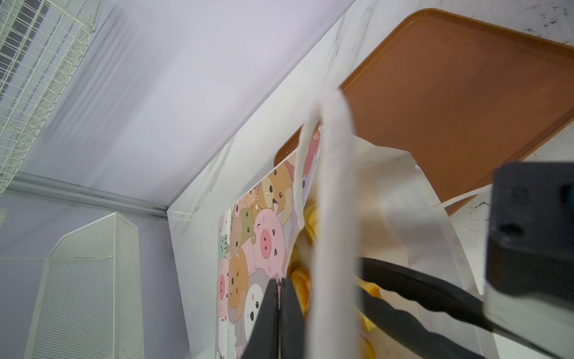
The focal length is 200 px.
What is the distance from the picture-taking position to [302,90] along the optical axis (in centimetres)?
46.2

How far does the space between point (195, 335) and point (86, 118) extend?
47.1cm

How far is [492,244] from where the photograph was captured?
0.228 feet

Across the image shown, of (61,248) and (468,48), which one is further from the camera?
(61,248)

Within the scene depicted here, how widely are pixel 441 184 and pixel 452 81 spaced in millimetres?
151

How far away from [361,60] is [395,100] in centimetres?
11.9

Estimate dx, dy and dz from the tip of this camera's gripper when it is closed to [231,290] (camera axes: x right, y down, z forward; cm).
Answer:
(-4.6, 4.9, 9.6)

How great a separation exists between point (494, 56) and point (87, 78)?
2.151 ft

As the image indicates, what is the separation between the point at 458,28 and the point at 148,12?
509 millimetres

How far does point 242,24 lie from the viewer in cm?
41.5

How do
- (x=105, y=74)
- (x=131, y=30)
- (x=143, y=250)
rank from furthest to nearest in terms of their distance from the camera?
(x=143, y=250), (x=105, y=74), (x=131, y=30)

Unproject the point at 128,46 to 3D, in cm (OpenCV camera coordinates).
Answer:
(-27.4, -21.8, 36.1)

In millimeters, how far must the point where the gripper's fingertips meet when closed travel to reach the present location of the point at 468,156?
310

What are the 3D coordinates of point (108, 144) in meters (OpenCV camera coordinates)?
(-0.389, -0.067, 0.455)

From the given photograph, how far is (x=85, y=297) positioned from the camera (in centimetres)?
36.2

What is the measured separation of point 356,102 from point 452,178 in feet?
0.621

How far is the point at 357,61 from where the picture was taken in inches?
15.91

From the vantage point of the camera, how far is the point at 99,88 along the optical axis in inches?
15.01

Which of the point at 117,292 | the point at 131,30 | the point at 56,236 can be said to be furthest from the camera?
the point at 56,236

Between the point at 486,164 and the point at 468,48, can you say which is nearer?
the point at 486,164

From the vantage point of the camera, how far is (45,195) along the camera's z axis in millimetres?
435

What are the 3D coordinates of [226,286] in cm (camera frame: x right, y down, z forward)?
(-5.4, 10.1, 19.8)

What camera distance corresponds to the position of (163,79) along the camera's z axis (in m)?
0.418

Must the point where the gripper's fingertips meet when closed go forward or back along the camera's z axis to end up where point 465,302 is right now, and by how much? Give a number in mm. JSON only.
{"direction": "forward", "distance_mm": 24}

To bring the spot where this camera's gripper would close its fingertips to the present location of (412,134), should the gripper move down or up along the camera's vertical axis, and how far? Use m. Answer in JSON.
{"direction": "up", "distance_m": 0.111}

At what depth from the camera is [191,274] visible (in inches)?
19.03

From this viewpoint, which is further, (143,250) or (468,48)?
(143,250)
